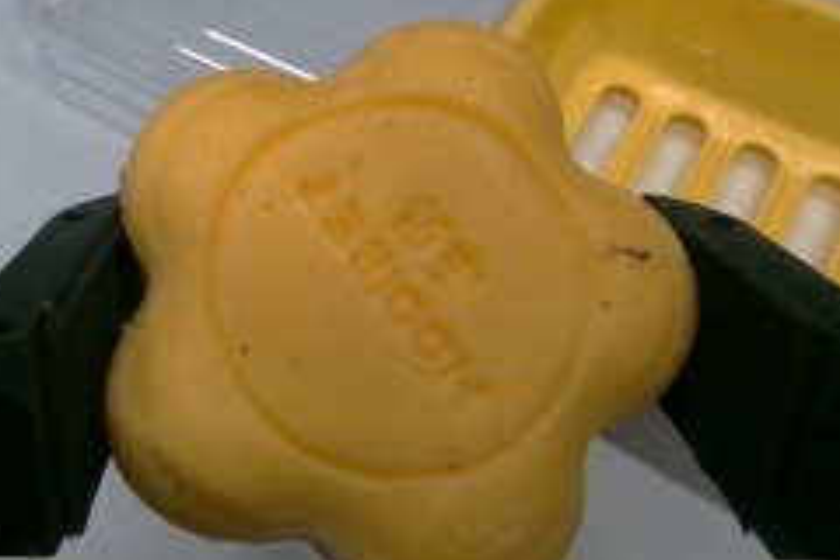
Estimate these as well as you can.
The width across the flower-shaped soap bar @ (418,313) works out to 57 millimeters.
Of the yellow soap dish @ (761,103) and the flower-shaped soap bar @ (418,313), the one sitting further away is the yellow soap dish.
From the yellow soap dish @ (761,103) to the flower-shaped soap bar @ (418,313) it is 158 millimeters.
